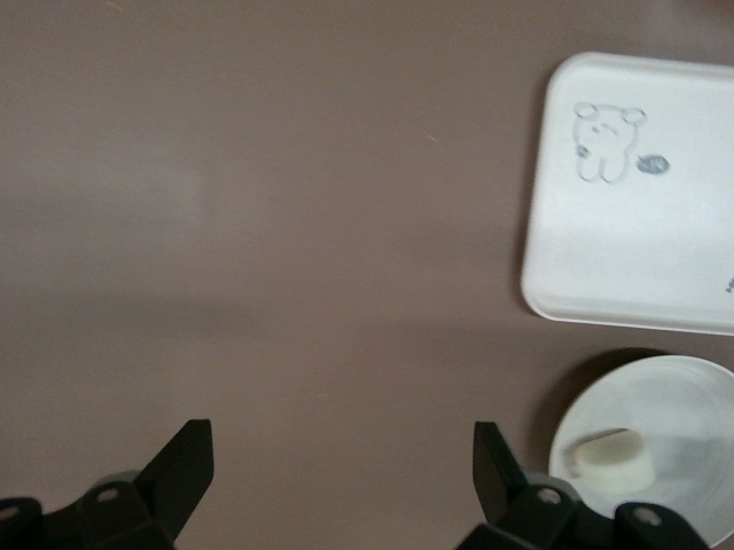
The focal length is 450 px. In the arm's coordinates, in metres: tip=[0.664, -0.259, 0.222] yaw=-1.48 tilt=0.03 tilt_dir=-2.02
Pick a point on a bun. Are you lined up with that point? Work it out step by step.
Bun: at (611, 457)
Where the gripper would land: (352, 323)
Gap right in the image ≈ 0.238 m
Gap up in the image ≈ -0.132 m
Image right, in the arm's axes = (cos(yaw), sin(yaw)) = (cos(-1.48), sin(-1.48)) = (0.091, -0.996)
Image up, in the arm's axes = (-sin(yaw), cos(yaw)) = (0.996, 0.091)
Move = gap right × image right + gap up × image up = 0.238 × (0.091, -0.996) + (-0.132) × (0.996, 0.091) = (-0.110, -0.249) m
Goal = tip + move = (0.664, -0.259) + (-0.110, -0.249) = (0.554, -0.508) m
Distance to move = √((-0.110)² + (-0.249)²) = 0.272 m
Lined up (within 0.02 m)? 0.272 ≥ 0.02, so no
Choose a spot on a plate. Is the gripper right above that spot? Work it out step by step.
Plate: at (688, 401)
Where the gripper would land: (352, 323)
Gap right in the image ≈ 0.305 m
Gap up in the image ≈ -0.078 m
Image right, in the arm's axes = (cos(yaw), sin(yaw)) = (cos(-1.48), sin(-1.48)) = (0.091, -0.996)
Image up, in the arm's axes = (-sin(yaw), cos(yaw)) = (0.996, 0.091)
Move = gap right × image right + gap up × image up = 0.305 × (0.091, -0.996) + (-0.078) × (0.996, 0.091) = (-0.050, -0.311) m
Goal = tip + move = (0.664, -0.259) + (-0.050, -0.311) = (0.614, -0.570) m
Distance to move = √((-0.050)² + (-0.311)²) = 0.315 m
Lined up (within 0.02 m)? 0.315 ≥ 0.02, so no
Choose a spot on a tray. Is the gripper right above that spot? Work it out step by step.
Tray: at (641, 194)
Where the gripper would land: (352, 323)
Gap right in the image ≈ 0.250 m
Gap up in the image ≈ 0.109 m
Image right, in the arm's axes = (cos(yaw), sin(yaw)) = (cos(-1.48), sin(-1.48)) = (0.091, -0.996)
Image up, in the arm's axes = (-sin(yaw), cos(yaw)) = (0.996, 0.091)
Move = gap right × image right + gap up × image up = 0.250 × (0.091, -0.996) + 0.109 × (0.996, 0.091) = (0.131, -0.239) m
Goal = tip + move = (0.664, -0.259) + (0.131, -0.239) = (0.795, -0.498) m
Distance to move = √(0.131² + (-0.239)²) = 0.273 m
Lined up (within 0.02 m)? 0.273 ≥ 0.02, so no
